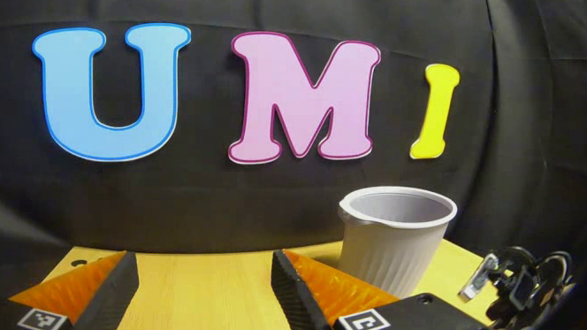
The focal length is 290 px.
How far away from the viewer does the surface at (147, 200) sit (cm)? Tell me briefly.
The surface at (147, 200) is at a depth of 49 cm.

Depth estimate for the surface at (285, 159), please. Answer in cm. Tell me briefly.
The distance between the lens and the surface at (285, 159) is 56 cm.

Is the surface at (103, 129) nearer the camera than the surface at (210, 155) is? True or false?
true

